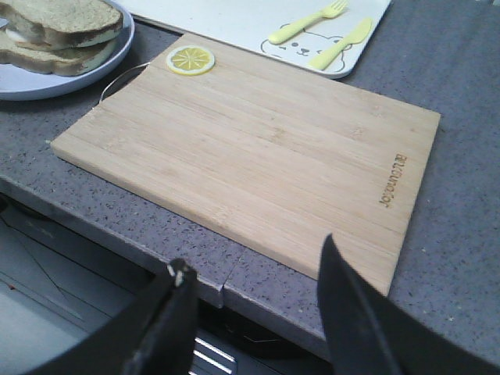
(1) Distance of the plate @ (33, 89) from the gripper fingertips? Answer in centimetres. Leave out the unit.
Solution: 38.6
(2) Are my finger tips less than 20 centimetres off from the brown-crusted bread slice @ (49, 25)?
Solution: Nope
